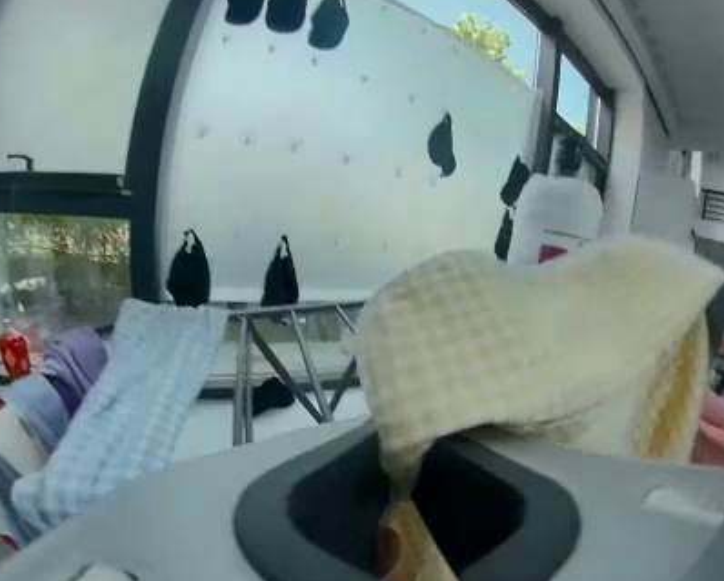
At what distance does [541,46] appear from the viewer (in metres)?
1.093

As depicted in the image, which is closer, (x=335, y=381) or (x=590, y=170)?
(x=335, y=381)

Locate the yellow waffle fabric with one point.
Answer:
[526, 345]

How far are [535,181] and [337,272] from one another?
2.488ft

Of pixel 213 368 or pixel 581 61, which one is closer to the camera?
pixel 213 368

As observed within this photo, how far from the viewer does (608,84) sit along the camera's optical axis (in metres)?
1.343

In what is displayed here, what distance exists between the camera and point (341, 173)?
95.2cm

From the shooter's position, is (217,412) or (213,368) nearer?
(217,412)

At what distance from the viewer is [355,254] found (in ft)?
3.514

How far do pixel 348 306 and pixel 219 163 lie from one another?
0.628 m

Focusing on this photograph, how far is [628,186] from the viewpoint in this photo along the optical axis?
1407 millimetres

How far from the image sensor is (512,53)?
1.058 m

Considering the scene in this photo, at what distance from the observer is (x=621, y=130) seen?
4.554 feet

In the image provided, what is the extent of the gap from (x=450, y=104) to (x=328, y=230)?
77.1 cm

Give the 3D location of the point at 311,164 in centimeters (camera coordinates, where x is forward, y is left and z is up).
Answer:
(90.7, 18.1, 43.4)

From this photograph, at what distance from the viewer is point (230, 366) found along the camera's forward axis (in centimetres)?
103.6

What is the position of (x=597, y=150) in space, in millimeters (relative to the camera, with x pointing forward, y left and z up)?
(1557, -1844, 1125)

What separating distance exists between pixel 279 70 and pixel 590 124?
225.4 centimetres
